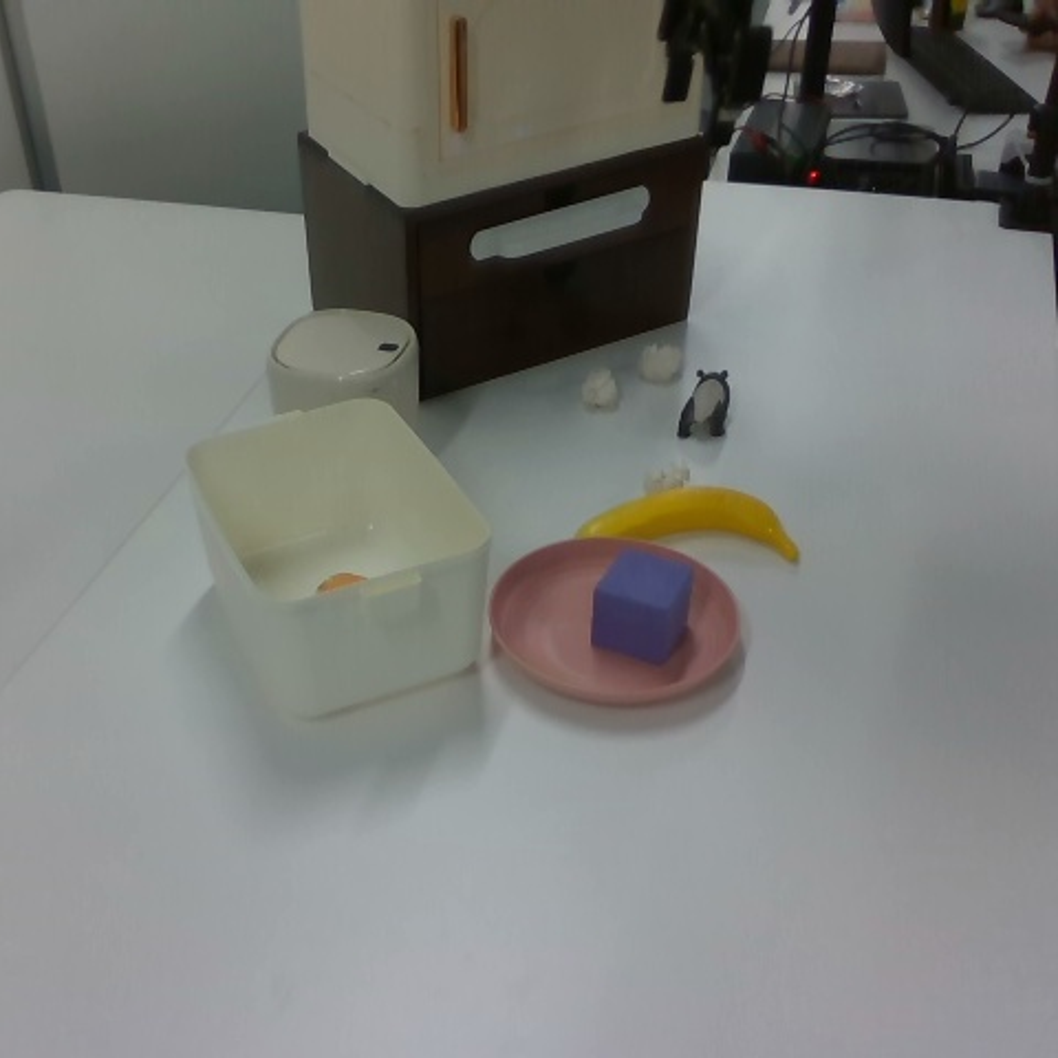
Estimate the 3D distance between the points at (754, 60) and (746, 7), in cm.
4.3
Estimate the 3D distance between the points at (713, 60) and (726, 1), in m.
0.046
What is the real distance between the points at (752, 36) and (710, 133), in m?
0.088
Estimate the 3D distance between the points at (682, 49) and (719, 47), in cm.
8.2
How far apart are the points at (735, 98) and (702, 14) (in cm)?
8.8
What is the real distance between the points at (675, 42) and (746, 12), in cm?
8.7
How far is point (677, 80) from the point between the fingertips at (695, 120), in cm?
4.6
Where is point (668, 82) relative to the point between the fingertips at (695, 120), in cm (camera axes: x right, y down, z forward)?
-1.8, -3.8, 1.9
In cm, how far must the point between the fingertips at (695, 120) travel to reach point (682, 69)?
5.1
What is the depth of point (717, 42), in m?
1.074
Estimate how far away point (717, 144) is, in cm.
111.1
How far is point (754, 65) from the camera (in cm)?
104.7
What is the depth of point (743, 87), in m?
1.079
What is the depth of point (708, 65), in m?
1.080
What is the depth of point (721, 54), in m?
1.081
